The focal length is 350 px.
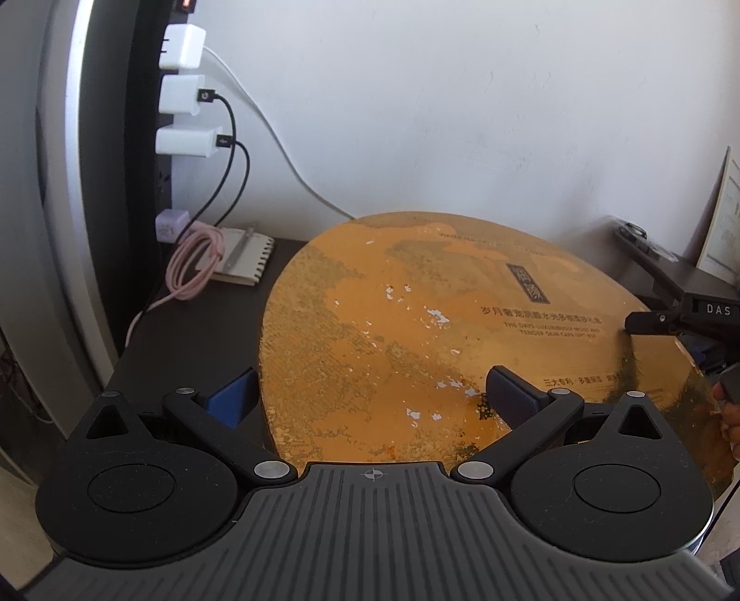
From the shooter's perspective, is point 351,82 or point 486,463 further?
point 351,82

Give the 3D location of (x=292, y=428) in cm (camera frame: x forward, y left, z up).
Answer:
(11.6, 3.1, -4.9)

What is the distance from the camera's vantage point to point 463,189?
47.1 centimetres

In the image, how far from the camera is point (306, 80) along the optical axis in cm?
35.9

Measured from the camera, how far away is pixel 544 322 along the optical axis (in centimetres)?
21.2

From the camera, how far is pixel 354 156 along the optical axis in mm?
427

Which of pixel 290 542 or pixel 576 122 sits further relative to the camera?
pixel 576 122

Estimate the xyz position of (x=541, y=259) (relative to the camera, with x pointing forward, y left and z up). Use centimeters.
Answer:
(27.5, -14.1, 2.9)

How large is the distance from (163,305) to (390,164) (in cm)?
32.9

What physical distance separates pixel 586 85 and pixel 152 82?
0.569 metres

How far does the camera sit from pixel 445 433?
5.13 inches

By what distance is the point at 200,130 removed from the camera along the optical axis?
29.3 centimetres

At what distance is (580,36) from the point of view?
0.335 metres

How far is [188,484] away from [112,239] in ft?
1.186

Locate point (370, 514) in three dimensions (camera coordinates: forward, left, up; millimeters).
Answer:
(49, 1, -37)

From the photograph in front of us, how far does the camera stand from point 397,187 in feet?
1.508

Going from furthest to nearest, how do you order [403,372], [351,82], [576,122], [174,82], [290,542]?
[576,122], [351,82], [174,82], [403,372], [290,542]

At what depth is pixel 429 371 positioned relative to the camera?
0.513 ft

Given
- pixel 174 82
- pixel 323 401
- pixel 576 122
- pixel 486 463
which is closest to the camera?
pixel 486 463

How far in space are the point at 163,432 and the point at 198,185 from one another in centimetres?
42.4

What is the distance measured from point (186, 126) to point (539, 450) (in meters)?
0.397

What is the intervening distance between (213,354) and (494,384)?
0.246 metres

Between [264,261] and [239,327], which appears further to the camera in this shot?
[264,261]
